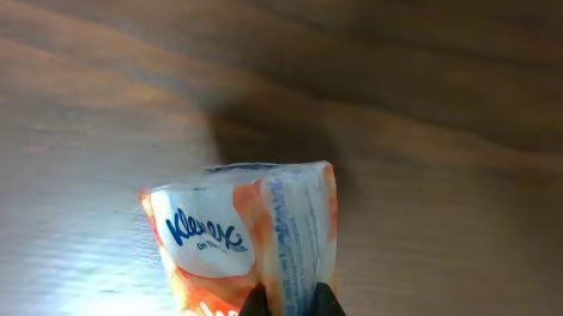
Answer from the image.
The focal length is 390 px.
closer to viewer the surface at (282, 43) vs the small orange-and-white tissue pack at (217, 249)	The small orange-and-white tissue pack at (217, 249)
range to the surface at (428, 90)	16.7 cm
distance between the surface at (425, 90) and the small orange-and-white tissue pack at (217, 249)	11.5 cm
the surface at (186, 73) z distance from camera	15.3 cm
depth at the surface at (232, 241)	9.5 cm
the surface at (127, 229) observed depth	15.5 cm
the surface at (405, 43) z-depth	16.3 cm
